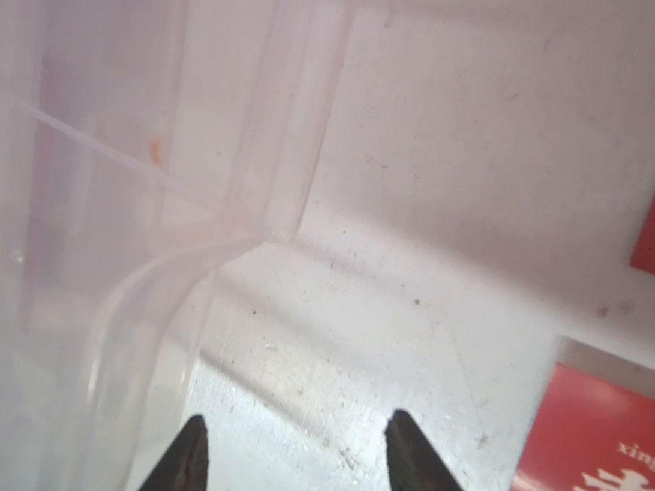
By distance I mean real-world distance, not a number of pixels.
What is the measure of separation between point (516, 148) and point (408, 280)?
54mm

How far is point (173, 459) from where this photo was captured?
0.264 feet

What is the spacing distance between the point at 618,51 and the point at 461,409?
4.53 inches

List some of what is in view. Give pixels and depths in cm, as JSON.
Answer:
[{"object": "table", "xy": [460, 96], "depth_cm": 13.4}]

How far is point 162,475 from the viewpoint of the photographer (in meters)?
0.077

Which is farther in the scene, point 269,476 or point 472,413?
point 269,476

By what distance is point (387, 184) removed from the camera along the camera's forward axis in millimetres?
148

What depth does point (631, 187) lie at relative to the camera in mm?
120

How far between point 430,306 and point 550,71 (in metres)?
0.080

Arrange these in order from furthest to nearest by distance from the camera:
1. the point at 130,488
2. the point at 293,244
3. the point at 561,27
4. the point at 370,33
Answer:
the point at 130,488, the point at 293,244, the point at 370,33, the point at 561,27

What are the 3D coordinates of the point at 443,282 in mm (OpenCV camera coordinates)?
(40, 11, 145)

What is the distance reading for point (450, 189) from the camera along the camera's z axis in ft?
0.458

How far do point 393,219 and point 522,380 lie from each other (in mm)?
63

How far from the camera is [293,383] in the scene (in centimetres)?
17.5

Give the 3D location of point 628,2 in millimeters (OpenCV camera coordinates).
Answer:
(85, -64, 114)

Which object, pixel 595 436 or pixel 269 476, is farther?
pixel 269 476

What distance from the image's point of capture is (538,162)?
12.8 centimetres

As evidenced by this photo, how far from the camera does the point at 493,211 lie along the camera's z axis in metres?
0.135
